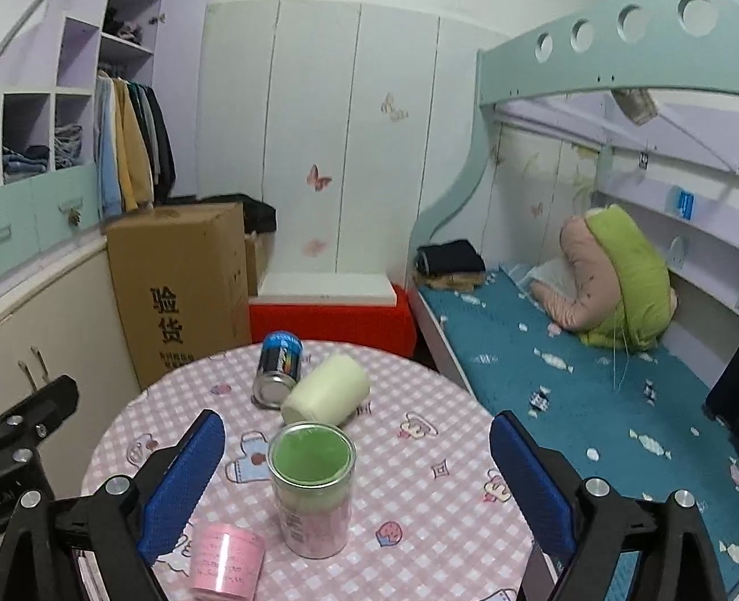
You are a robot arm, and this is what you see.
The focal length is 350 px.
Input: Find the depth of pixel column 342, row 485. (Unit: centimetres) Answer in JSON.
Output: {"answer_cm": 22.9}
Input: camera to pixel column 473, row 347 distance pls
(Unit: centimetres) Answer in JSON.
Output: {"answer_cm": 118.7}
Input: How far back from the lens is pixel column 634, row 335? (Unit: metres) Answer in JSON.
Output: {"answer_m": 1.140}
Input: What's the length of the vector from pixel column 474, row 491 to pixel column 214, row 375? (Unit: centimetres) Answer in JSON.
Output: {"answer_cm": 41.7}
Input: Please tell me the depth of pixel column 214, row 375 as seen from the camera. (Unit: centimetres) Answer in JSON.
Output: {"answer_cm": 51.5}
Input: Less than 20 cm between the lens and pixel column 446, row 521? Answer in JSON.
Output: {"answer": false}
